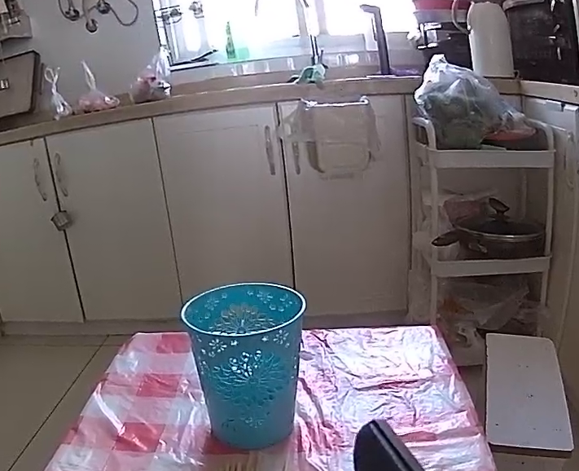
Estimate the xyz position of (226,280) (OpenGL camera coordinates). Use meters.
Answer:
(-0.199, -0.143, -1.579)

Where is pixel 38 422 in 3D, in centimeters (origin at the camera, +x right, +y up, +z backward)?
(-68.8, -52.7, -120.5)

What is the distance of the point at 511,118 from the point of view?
1.181 m

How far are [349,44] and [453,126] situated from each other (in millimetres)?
908

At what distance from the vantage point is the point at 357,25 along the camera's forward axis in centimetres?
190.5

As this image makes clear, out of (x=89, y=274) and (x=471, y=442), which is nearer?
(x=471, y=442)

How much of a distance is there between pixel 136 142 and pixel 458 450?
1262 mm

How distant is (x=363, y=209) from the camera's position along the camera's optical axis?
1484mm

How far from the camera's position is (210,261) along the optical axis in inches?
61.51

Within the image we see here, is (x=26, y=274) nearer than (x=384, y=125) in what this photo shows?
No

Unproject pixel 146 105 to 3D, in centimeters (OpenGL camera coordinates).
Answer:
(-41.0, 39.4, -141.8)

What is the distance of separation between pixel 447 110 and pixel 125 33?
1334 mm

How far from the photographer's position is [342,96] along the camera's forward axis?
4.545 feet

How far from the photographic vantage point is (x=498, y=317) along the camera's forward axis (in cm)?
134.5

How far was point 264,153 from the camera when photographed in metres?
1.452

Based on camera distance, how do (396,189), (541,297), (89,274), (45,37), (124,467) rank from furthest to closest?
(45,37), (89,274), (396,189), (541,297), (124,467)

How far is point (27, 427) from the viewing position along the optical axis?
118.7 centimetres

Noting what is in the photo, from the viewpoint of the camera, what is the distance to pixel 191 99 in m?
1.411

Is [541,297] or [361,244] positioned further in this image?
[361,244]

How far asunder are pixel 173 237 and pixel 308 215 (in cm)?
42.5

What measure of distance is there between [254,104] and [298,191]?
0.280 meters

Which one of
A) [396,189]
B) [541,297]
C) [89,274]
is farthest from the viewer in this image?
[89,274]

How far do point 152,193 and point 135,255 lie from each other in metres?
0.221
